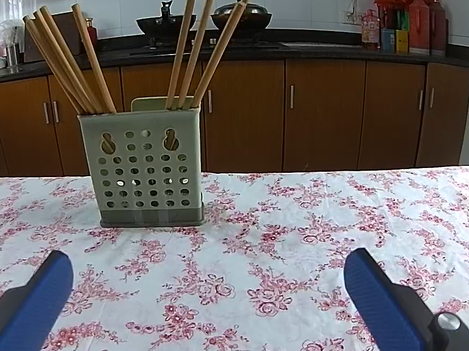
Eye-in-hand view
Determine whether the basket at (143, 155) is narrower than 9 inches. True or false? True.
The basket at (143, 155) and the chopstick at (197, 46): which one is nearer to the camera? chopstick
